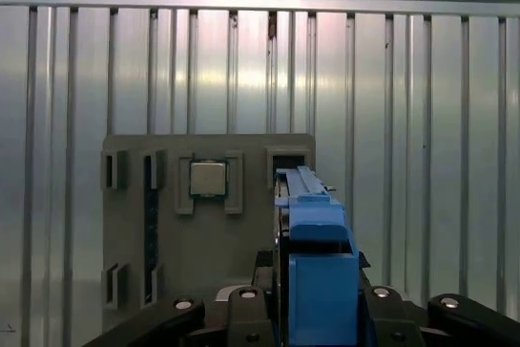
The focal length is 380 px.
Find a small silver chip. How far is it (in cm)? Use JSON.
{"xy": [207, 178], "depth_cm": 35.8}
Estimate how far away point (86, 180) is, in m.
0.375
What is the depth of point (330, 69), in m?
0.387
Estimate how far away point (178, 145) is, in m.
0.370
